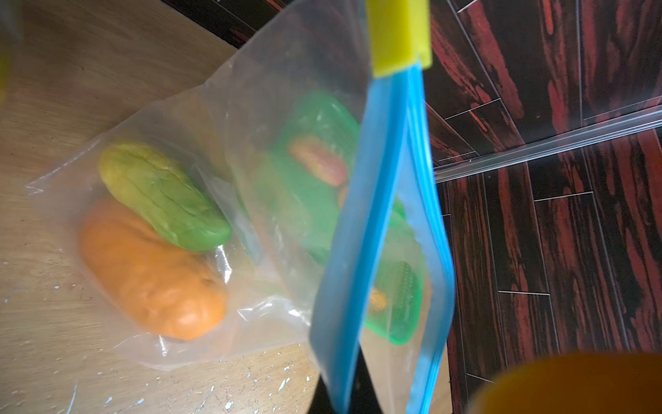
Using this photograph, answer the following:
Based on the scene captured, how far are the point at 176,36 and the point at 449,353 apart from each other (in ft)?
3.097

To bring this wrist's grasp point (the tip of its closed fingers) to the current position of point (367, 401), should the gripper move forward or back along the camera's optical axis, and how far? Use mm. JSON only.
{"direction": "back", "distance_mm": 33}

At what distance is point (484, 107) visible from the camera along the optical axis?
1.607ft

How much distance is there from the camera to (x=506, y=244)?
663 millimetres

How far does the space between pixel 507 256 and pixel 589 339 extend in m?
0.222

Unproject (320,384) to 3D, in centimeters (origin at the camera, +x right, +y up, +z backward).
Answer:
(-0.6, -4.8, -6.8)

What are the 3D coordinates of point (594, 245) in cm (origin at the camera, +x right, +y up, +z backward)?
(59.6, -7.7, -53.9)

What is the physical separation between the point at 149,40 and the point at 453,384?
995 millimetres

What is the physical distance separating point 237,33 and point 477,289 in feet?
2.669

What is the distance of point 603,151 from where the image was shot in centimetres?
55.3

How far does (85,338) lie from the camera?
0.212 meters

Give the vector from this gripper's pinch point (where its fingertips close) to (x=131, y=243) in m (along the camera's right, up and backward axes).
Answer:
(-0.181, 0.024, -0.105)

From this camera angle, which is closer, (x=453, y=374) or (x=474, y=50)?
(x=474, y=50)

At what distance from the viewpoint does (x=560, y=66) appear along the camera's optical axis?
1.252 feet

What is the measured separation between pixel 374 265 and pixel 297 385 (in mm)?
383

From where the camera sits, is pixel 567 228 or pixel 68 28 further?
pixel 567 228

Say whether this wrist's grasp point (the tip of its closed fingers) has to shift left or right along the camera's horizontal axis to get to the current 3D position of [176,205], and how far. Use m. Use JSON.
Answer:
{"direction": "left", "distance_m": 0.146}

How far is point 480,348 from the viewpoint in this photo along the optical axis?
0.669 m

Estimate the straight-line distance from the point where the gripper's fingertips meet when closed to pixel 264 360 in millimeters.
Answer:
292

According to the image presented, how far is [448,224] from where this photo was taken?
78.6 cm

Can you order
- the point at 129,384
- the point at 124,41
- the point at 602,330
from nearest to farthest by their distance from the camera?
the point at 129,384 < the point at 124,41 < the point at 602,330

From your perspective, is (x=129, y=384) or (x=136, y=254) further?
(x=129, y=384)

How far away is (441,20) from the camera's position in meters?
0.312

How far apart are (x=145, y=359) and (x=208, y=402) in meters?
0.088

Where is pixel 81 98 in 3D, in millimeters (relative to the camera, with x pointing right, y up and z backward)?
(-259, 105, -232)

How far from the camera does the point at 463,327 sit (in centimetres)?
70.7

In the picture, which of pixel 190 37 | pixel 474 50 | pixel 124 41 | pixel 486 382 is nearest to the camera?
pixel 124 41
